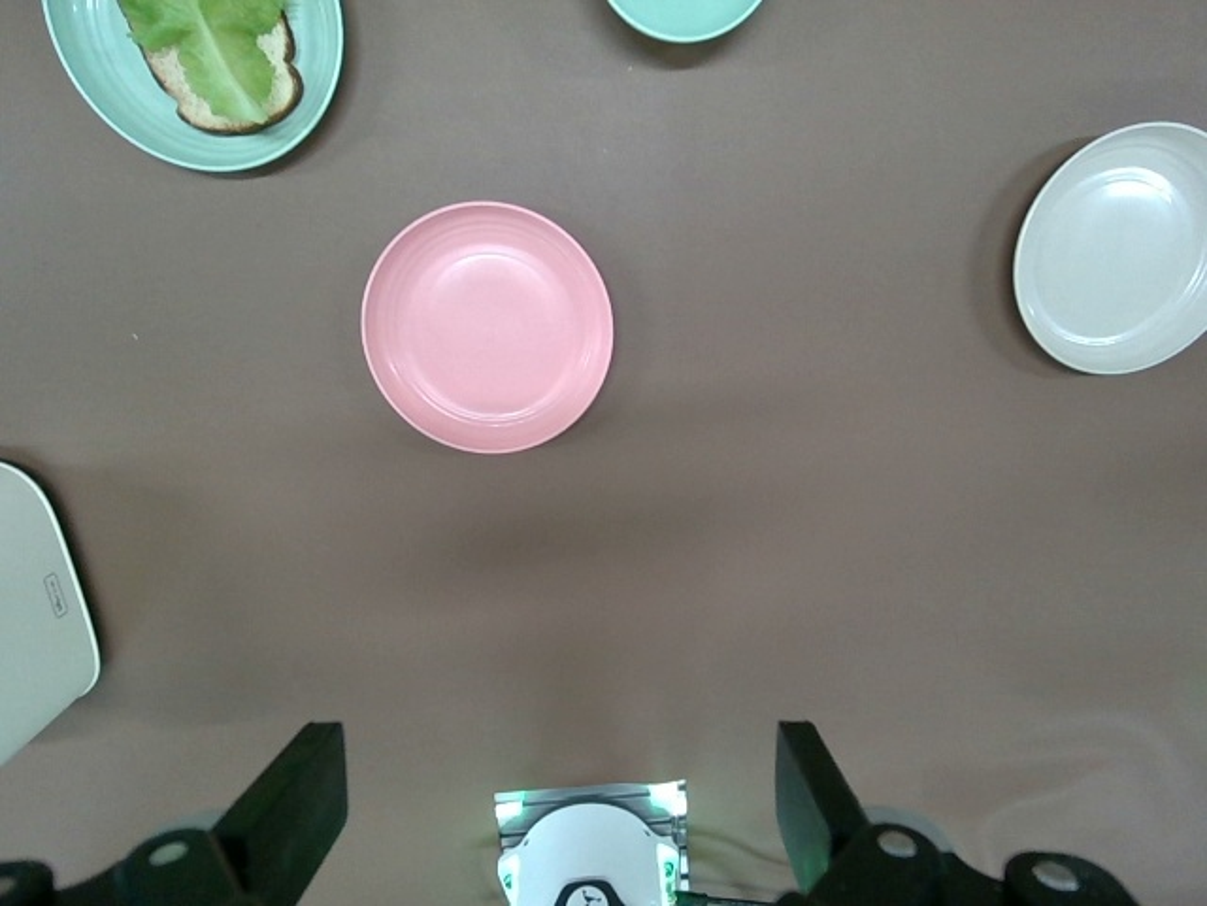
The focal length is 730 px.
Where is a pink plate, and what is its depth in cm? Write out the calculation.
Pixel: (489, 327)
Opposite edges: (361, 328), (613, 328)
Size in pixels = 613 - 361 = 252 px
Actual size: about 19.9 cm
Distance = focal length * actual size / size in pixels = 730 * 19.9 / 252 = 57.6 cm
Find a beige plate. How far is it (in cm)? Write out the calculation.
Pixel: (1117, 248)
Opposite edges: (1108, 133), (1108, 374)
Size in pixels = 374 - 133 = 241 px
Actual size: about 19.4 cm
Distance = focal length * actual size / size in pixels = 730 * 19.4 / 241 = 58.8 cm
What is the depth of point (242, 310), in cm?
58.7
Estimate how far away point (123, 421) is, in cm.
60.7
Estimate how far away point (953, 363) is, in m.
0.63
